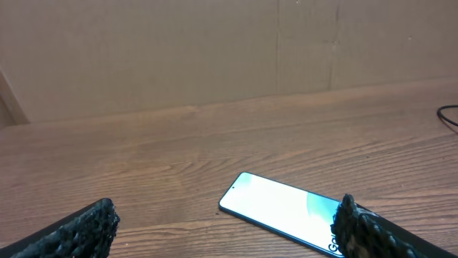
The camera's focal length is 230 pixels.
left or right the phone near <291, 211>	right
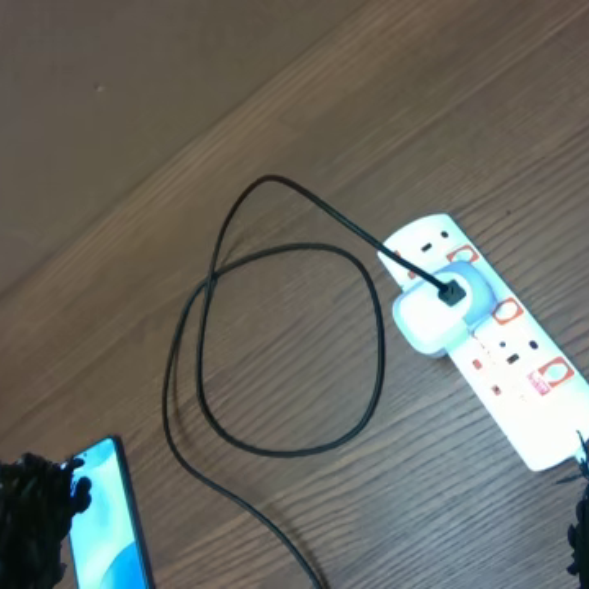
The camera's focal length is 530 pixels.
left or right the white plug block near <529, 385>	right
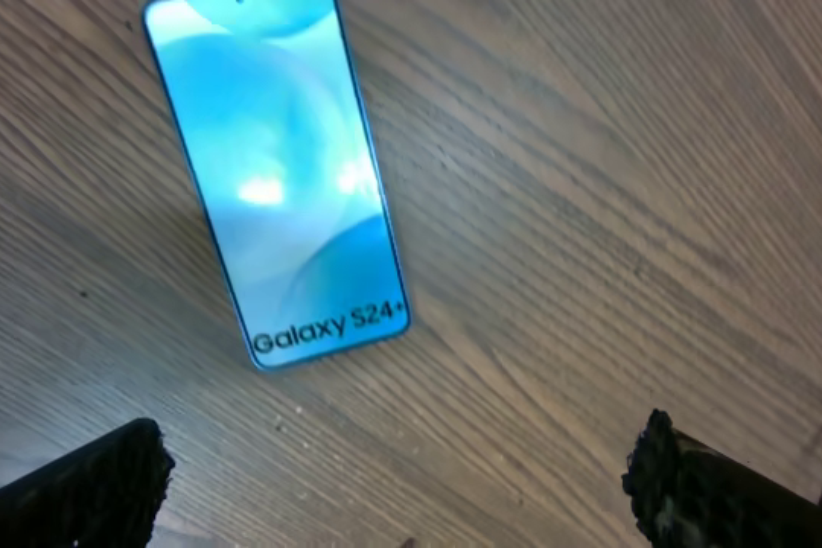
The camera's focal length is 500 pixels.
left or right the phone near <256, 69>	left
